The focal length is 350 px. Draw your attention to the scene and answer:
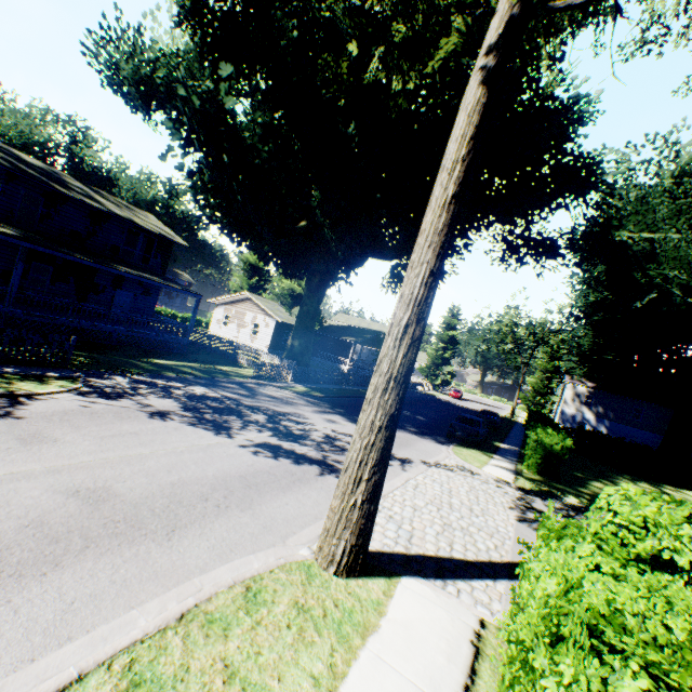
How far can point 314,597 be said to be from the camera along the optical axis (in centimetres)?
512

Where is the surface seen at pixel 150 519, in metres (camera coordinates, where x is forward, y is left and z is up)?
(5.99, 3.38, -3.01)

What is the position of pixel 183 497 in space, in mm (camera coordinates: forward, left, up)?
(6910, 3250, -3034)

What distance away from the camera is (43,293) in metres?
21.6

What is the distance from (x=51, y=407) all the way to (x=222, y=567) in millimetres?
7674

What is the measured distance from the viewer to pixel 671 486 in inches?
1077

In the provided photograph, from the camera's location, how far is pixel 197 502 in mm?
6891

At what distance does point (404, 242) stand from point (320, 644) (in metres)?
26.8

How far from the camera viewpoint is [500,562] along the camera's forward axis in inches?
309

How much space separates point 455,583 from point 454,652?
1.83 m

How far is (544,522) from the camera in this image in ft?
16.2

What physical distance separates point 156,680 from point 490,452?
1951cm

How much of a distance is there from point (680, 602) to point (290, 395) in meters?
18.5

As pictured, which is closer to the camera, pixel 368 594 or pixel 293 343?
pixel 368 594

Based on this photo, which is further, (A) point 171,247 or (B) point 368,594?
(A) point 171,247

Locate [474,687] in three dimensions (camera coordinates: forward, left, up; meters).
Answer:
(4.37, -1.62, -4.31)

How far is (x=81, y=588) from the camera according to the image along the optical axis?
434 centimetres

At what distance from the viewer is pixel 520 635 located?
3.91 meters

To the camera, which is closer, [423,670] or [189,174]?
[423,670]

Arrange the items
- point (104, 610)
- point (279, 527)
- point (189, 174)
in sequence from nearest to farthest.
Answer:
point (104, 610)
point (279, 527)
point (189, 174)

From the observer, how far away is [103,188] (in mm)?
79750

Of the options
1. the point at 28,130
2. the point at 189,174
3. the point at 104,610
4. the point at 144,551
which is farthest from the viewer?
the point at 28,130

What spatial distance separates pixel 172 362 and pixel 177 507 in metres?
16.1
